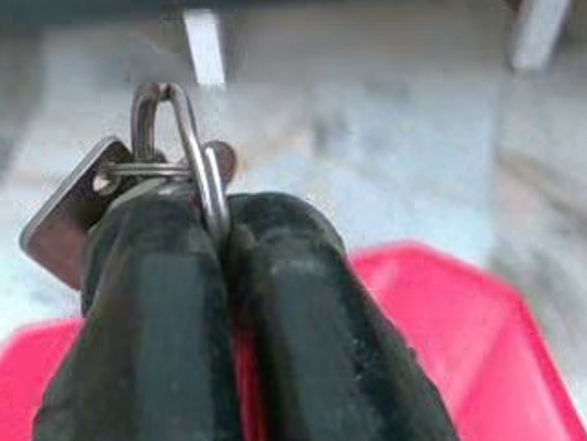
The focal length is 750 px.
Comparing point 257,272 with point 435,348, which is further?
point 435,348

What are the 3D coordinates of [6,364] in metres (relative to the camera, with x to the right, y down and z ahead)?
(-0.133, 0.067, 0.328)

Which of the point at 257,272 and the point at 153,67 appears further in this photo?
the point at 153,67

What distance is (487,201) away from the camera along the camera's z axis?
89.1 centimetres

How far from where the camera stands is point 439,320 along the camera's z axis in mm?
332

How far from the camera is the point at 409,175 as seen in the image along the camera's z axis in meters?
0.908

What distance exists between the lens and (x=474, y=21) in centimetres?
103.3

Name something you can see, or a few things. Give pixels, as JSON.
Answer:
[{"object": "metal key ring", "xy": [173, 149]}]

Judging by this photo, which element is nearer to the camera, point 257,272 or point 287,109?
point 257,272

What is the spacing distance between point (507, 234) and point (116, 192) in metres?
0.806

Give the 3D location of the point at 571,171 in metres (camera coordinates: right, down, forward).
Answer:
(0.317, -0.056, 0.908)

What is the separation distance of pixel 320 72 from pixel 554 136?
0.297m

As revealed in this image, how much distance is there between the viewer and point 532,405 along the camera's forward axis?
31.3 centimetres

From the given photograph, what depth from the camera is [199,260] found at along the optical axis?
0.069m

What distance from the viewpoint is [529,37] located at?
94.3 centimetres

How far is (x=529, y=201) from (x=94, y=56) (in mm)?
605

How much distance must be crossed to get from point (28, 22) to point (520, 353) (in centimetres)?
62.1

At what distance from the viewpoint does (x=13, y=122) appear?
3.196 ft
